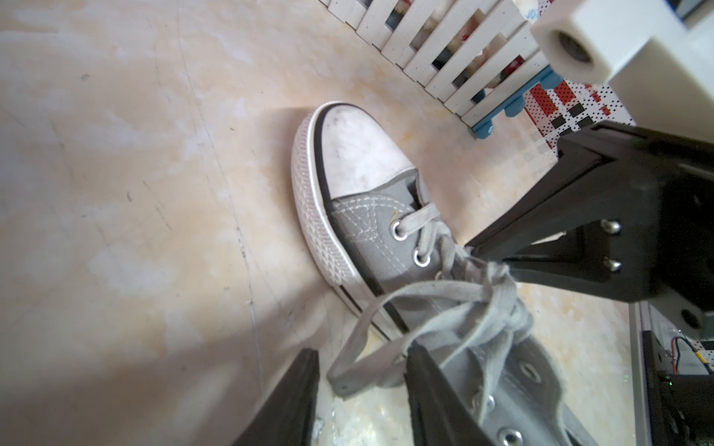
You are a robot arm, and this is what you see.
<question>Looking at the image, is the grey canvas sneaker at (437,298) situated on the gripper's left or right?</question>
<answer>Right.</answer>
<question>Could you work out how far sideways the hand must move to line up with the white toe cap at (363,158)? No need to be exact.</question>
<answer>Right by 1 millimeter.</answer>
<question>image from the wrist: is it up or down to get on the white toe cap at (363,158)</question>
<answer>Up.</answer>
